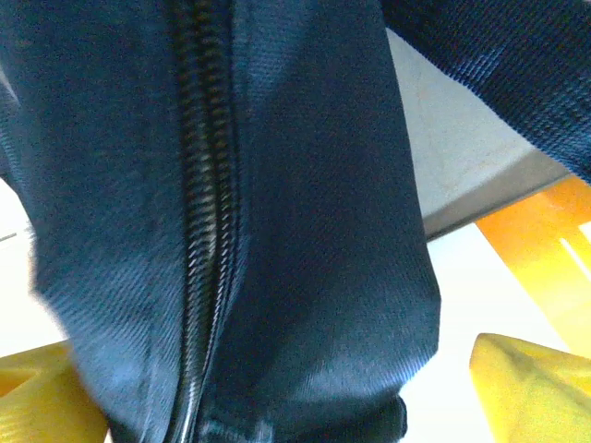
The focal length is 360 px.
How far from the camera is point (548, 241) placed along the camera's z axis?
100 mm

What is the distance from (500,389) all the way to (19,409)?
0.096m

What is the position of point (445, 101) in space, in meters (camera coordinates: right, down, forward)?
(0.043, -0.033, 0.102)

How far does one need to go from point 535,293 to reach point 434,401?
0.250 feet

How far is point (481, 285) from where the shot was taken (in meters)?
0.119

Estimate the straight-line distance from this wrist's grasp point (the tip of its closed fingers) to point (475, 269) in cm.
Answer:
6.6

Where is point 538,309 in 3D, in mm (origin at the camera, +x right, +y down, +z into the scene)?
(76, 28, 110)

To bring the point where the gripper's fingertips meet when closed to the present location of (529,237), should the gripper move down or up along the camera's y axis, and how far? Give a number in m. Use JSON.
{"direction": "up", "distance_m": 0.029}

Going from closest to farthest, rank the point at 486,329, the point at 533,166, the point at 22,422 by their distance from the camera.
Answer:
the point at 22,422 → the point at 533,166 → the point at 486,329

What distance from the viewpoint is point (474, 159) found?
104 mm

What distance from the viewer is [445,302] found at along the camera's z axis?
0.131m

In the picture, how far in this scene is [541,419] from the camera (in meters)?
0.069

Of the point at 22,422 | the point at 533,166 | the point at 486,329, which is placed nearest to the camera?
the point at 22,422

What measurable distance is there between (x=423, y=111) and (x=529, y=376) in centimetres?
7.3

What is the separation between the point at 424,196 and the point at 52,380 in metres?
0.110

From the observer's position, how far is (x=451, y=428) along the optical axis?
6.25 inches

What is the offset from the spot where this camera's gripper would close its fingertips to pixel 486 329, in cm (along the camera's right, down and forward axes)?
(6.6, 0.4, 3.2)

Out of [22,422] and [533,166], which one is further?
[533,166]

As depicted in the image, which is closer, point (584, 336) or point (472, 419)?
point (584, 336)

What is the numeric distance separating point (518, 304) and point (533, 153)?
49 mm

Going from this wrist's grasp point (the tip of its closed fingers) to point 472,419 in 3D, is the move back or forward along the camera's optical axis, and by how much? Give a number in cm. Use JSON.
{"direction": "forward", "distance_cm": 5.4}

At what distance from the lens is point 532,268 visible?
0.106 meters

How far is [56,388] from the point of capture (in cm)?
7.0

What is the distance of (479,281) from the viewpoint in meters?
0.119

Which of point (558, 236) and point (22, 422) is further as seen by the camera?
point (558, 236)

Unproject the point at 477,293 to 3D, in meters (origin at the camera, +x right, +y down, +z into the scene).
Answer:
(0.063, 0.025, 0.121)

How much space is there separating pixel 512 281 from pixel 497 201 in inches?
1.07
